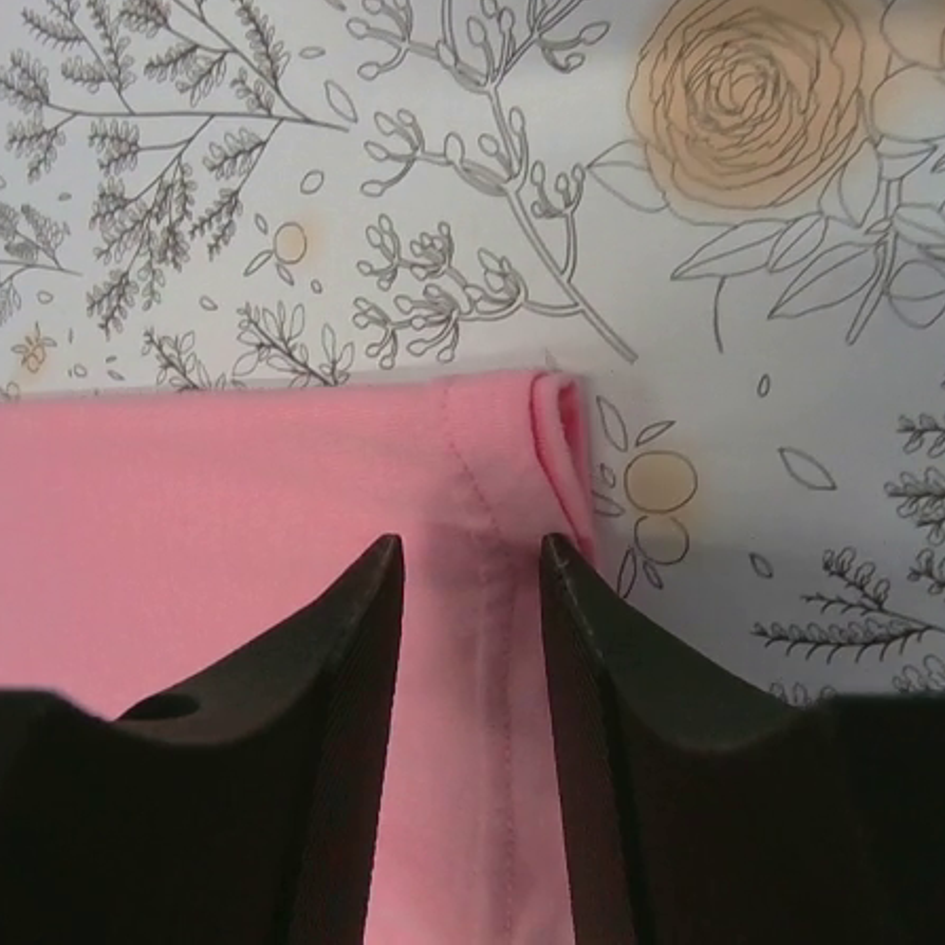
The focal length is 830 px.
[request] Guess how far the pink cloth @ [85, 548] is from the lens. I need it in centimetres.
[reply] Measured from the camera, the pink cloth is 21.8cm away.
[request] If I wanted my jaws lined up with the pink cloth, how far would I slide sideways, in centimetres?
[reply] The off-center distance of the pink cloth from the gripper centerline is 10.3cm left.
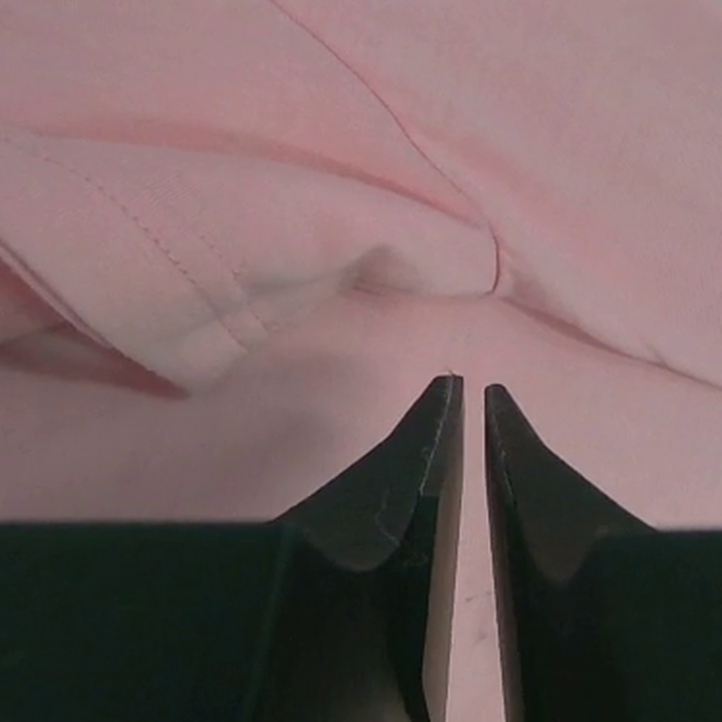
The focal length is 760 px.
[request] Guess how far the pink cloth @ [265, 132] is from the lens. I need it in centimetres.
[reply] Measured from the camera, the pink cloth is 15.7cm away.
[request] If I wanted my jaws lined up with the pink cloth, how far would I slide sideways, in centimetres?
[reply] The off-center distance of the pink cloth from the gripper centerline is 4.3cm left.
